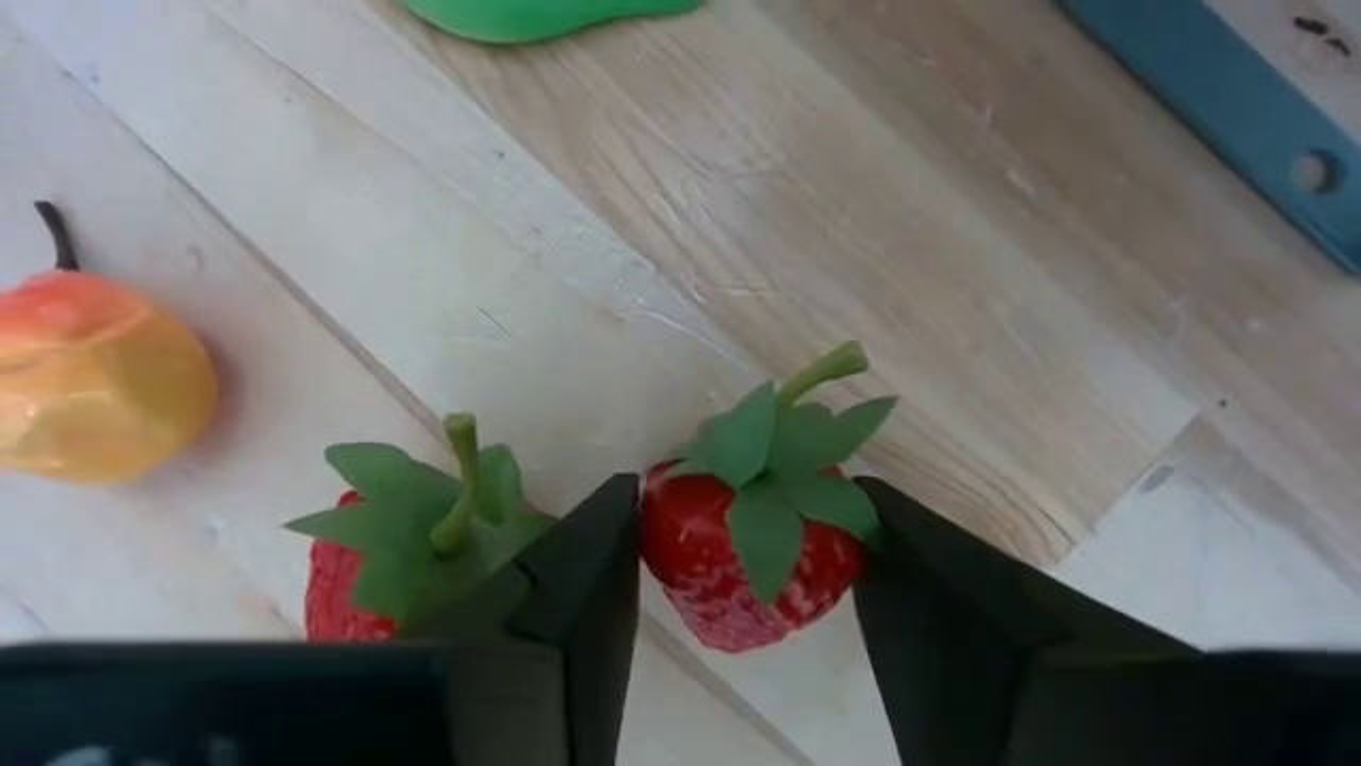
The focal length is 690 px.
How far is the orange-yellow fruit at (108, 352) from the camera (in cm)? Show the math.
Actual span ≈ 3.0 cm
Endpoints: (108, 281), (108, 481)
Span in the image = 481 - 281 = 200 px
Depth = focal length · actual span / span in the image = 690 · 3.0 / 200 = 10.3 cm
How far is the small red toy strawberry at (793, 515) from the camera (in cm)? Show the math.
Actual span ≈ 3.0 cm
Endpoints: (724, 413), (844, 591)
Span in the image = √((844 - 724)² + (591 - 413)²) = 215 px
Depth = focal length · actual span / span in the image = 690 · 3.0 / 215 = 9.6 cm
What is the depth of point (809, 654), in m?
0.12
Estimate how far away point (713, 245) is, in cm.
11.6
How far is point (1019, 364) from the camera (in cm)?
11.5
